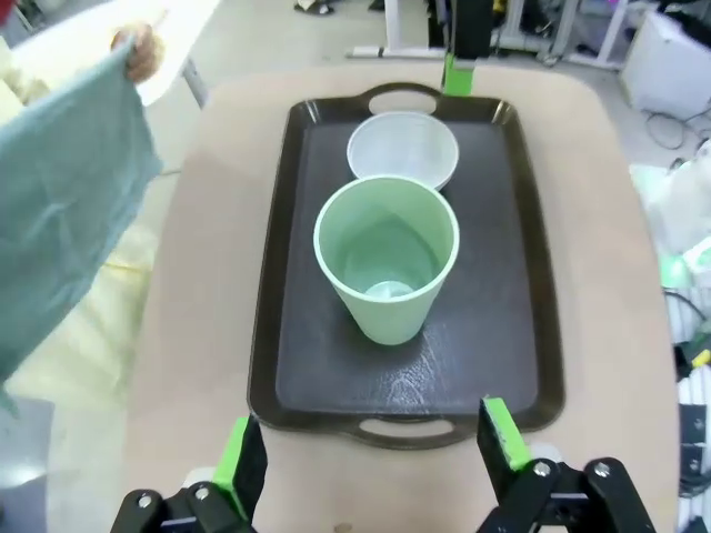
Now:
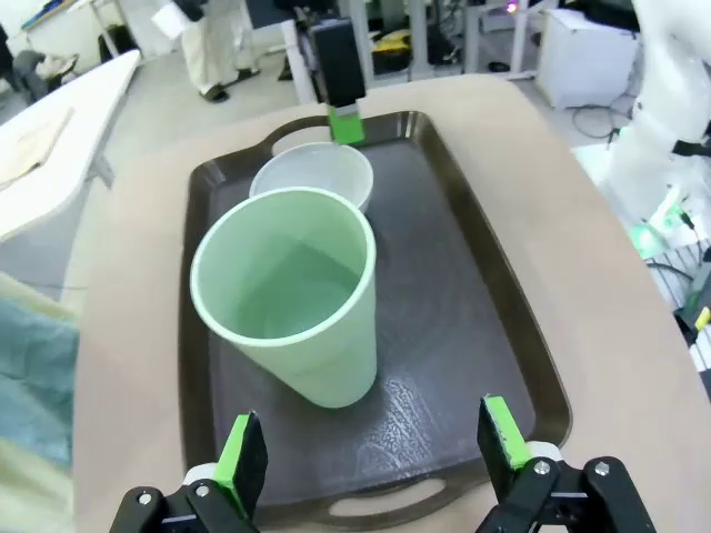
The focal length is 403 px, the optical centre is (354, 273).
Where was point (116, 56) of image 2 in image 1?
out of view
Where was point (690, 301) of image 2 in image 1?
[696, 338]
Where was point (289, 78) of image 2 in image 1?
[380, 10]
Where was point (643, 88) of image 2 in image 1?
out of view
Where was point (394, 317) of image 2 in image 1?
[447, 280]
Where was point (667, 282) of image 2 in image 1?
[681, 314]
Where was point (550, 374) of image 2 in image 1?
[558, 363]
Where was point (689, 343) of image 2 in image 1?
[680, 376]
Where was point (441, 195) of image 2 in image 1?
[510, 185]
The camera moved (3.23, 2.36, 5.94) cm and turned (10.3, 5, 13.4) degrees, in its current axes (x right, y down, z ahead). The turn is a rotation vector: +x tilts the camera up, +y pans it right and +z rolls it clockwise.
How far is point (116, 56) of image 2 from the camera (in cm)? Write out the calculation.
Same point in image 1: out of view, so can't triangulate
Depth by eye ≈ 237.8 cm
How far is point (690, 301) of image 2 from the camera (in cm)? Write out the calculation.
Same point in image 1: (696, 338)
Lens distortion: too large to triangulate
Depth by eye ≈ 40.7 cm
